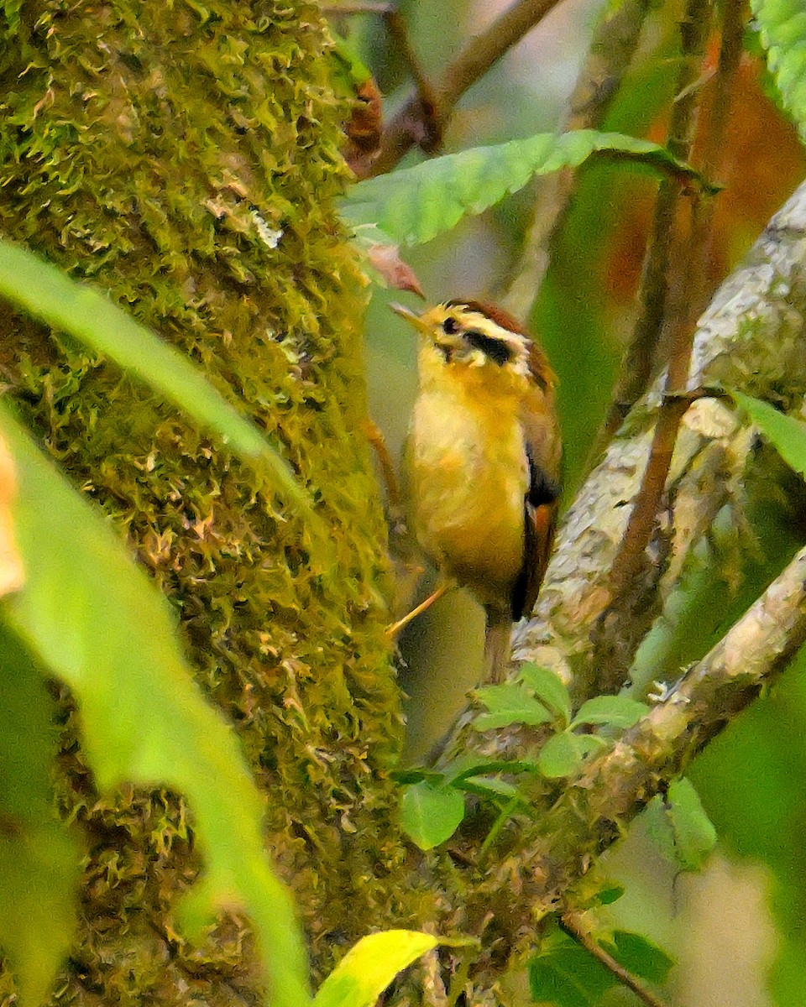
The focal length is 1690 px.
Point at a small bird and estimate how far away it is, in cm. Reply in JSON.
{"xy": [484, 460], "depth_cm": 45.7}
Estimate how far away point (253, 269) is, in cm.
33.5
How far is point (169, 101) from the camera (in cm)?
32.5
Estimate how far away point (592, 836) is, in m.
0.36
